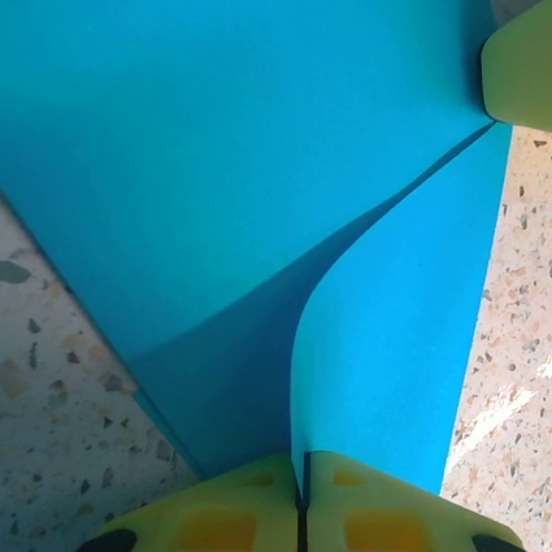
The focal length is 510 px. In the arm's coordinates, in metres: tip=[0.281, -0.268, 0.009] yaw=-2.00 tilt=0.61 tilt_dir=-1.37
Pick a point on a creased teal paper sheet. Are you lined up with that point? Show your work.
Creased teal paper sheet: at (194, 142)
Where the gripper would land if lowered vertically: (298, 473)
Gap right in the image ≈ -0.019 m
Gap up in the image ≈ 0.058 m
Image right, in the arm's axes = (cos(yaw), sin(yaw)) = (cos(-2.00), sin(-2.00)) = (-0.416, -0.909)
Image up, in the arm's axes = (-sin(yaw), cos(yaw)) = (0.909, -0.416)
Move = gap right × image right + gap up × image up = -0.019 × (-0.416, -0.909) + 0.058 × (0.909, -0.416) = (0.061, -0.007) m
Target = tip + move = (0.281, -0.268) + (0.061, -0.007) = (0.342, -0.275) m
Distance to move = √(0.061² + (-0.007)²) = 0.061 m
Lined up (within 0.02 m)? 0.061 ≥ 0.02, so no
